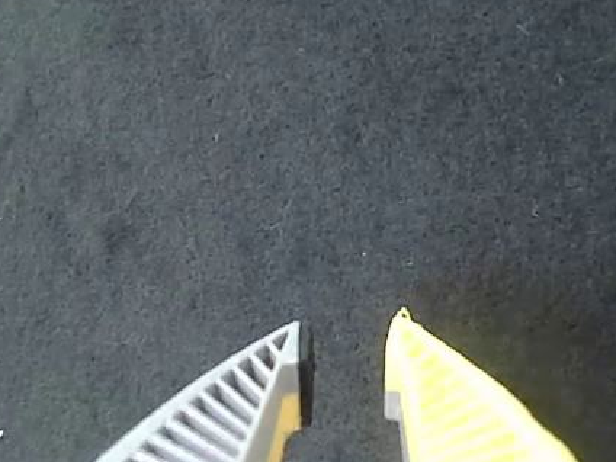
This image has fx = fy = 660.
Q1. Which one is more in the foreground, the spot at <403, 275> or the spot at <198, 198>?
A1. The spot at <403, 275>.

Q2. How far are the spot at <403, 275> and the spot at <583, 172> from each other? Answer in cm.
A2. 4.8 cm.

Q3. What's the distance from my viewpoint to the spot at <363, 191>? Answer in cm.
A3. 16.9 cm.

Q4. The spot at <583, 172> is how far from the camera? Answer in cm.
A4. 14.9 cm.

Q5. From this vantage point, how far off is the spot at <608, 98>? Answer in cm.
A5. 15.0 cm.

